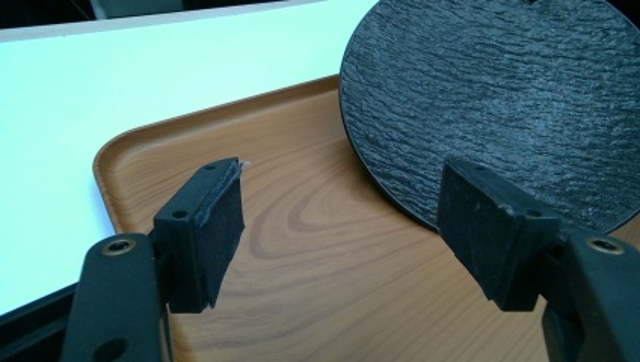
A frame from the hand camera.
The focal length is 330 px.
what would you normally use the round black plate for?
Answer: serving food
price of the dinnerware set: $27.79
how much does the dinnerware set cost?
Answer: $27.79
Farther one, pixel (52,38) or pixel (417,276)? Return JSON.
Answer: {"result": "pixel (52,38)"}
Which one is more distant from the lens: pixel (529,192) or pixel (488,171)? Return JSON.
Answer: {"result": "pixel (529,192)"}
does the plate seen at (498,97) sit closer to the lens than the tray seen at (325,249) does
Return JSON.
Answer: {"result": false}
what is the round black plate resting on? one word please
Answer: tray
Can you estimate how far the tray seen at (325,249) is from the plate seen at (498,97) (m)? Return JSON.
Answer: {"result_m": 0.161}
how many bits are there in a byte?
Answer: eight bits
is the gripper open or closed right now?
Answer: it's open
